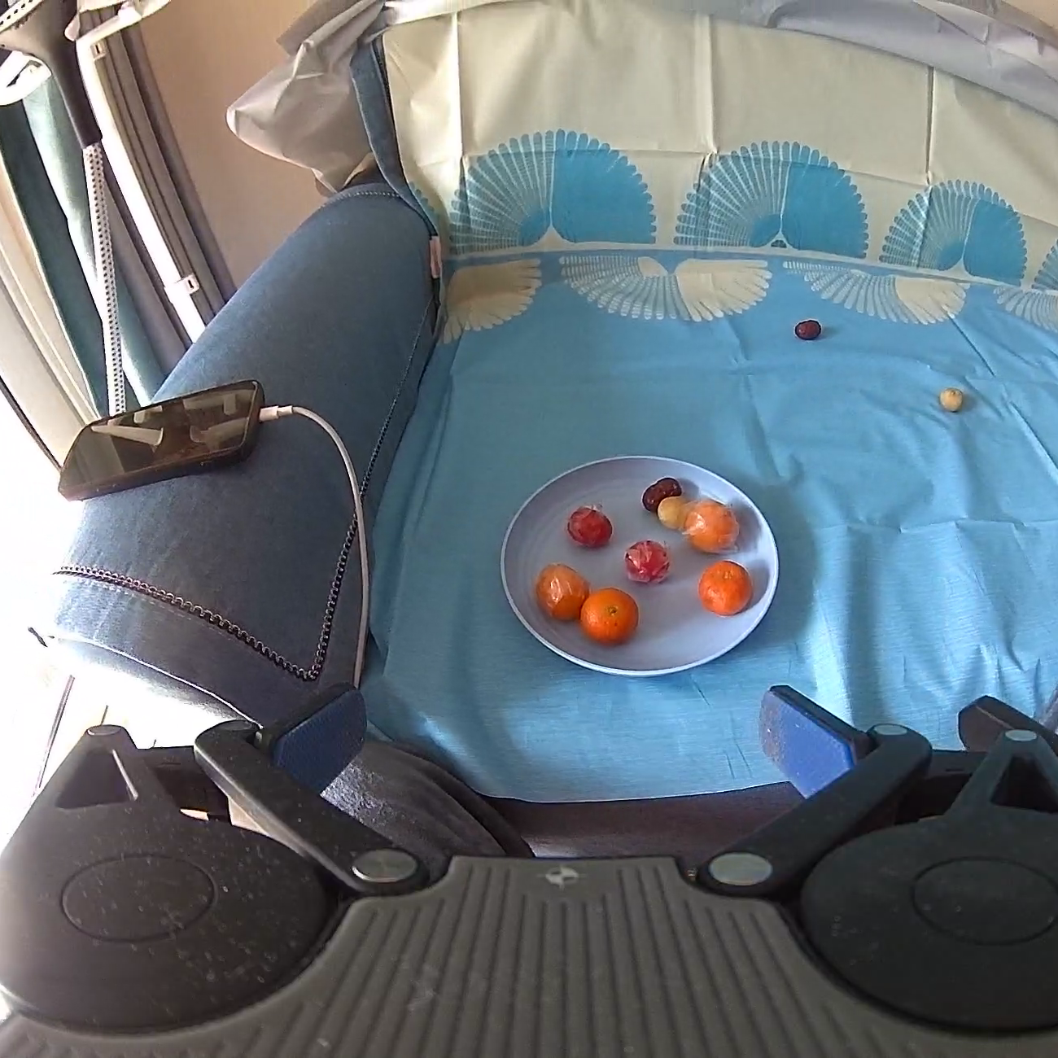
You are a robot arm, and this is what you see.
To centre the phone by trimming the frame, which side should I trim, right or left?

Right.

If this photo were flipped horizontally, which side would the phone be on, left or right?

Right.

